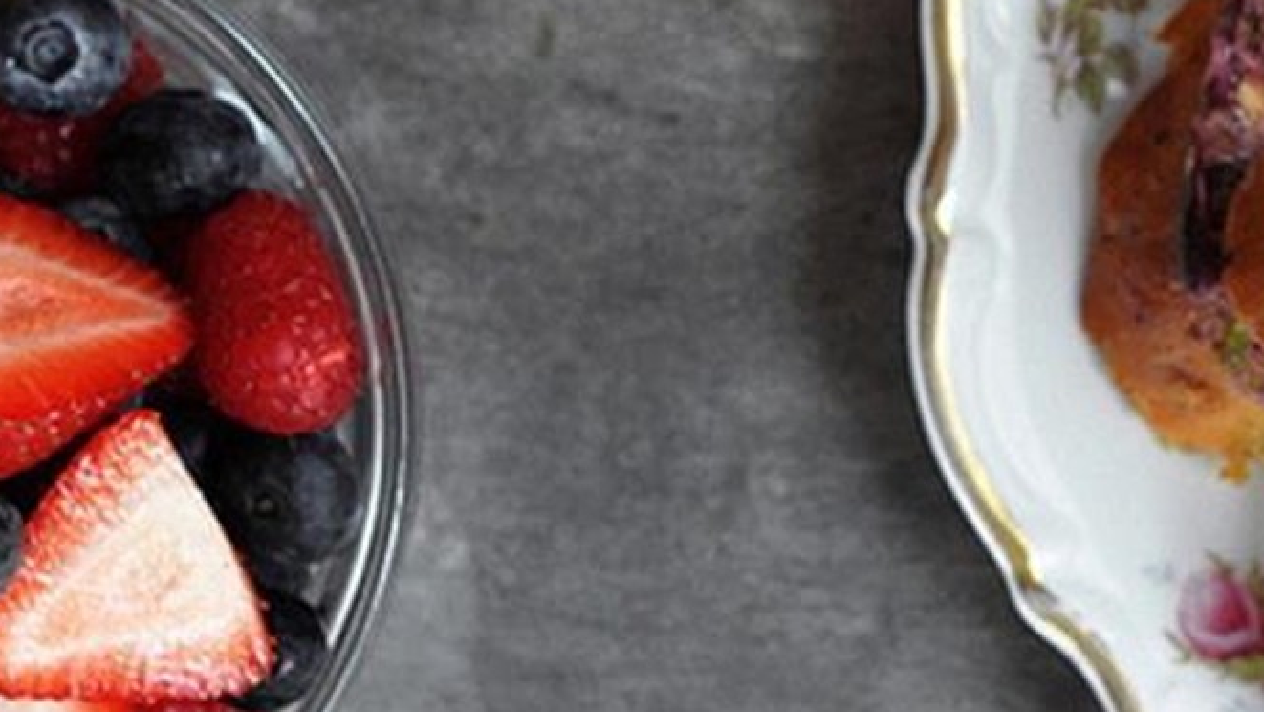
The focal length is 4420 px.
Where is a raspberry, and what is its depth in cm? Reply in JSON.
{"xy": [272, 316], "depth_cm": 48.6}
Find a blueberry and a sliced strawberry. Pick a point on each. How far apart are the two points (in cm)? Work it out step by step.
Blueberry: pixel (180, 155), depth: about 49.0 cm
Sliced strawberry: pixel (18, 333), depth: about 47.4 cm
Difference across the image: about 2.4 cm
Depth difference = 49.0 - 47.4 = 1.6 cm
Distance = sqrt(difference across the image^2 + depth difference^2) = sqrt(2.4^2 + 1.6^2) = 2.9 cm
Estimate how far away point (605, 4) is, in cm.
53.7
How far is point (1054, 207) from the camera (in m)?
0.523
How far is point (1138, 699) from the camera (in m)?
0.526
